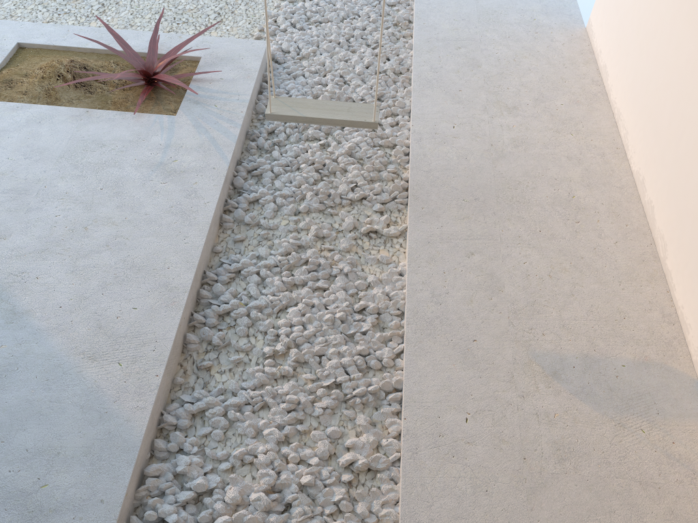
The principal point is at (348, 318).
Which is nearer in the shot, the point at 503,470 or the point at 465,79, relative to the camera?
the point at 503,470

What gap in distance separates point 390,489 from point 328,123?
1467 mm

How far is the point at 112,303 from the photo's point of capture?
2238 millimetres

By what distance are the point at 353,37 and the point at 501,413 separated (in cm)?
263

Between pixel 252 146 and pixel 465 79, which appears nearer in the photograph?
pixel 252 146

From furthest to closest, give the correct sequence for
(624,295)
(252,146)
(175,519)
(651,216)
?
(252,146), (651,216), (624,295), (175,519)

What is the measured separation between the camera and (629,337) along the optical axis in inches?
91.0

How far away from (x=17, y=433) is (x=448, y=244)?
1.76 m

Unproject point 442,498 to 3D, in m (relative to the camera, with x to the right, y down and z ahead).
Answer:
(0.29, 0.57, 1.90)

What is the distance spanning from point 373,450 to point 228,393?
0.56m

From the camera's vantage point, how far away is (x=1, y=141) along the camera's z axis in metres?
2.79

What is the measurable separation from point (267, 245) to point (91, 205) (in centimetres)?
76

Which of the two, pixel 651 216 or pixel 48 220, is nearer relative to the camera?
pixel 48 220

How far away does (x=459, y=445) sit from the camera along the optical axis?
201 cm

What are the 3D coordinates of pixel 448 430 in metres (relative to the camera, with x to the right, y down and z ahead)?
(0.34, 0.38, 2.04)

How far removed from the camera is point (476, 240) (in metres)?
2.60

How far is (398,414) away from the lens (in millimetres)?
2130

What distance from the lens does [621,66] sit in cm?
317

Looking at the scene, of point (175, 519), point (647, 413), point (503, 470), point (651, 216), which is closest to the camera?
point (175, 519)

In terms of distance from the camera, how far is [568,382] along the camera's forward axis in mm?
2178

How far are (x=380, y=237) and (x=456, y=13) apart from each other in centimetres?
203

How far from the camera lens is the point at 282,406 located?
2.10m

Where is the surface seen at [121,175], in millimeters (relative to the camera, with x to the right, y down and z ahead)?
(-1011, -636, 2676)
